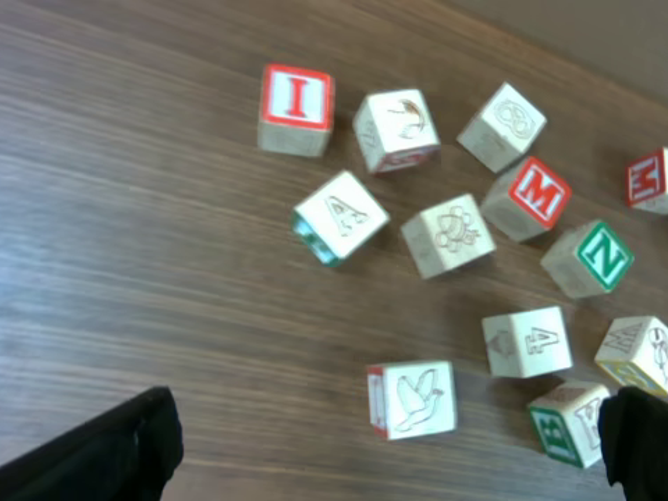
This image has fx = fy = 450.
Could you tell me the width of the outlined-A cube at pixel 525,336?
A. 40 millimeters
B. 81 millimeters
A

